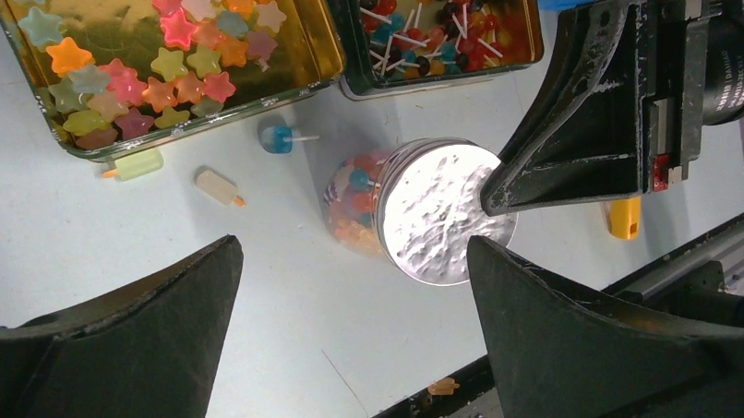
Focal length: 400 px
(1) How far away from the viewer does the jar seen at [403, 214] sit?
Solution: 21.7 centimeters.
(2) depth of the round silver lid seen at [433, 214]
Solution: That's 22.2 centimeters.
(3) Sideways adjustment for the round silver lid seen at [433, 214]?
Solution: That's 4.6 centimeters to the right.
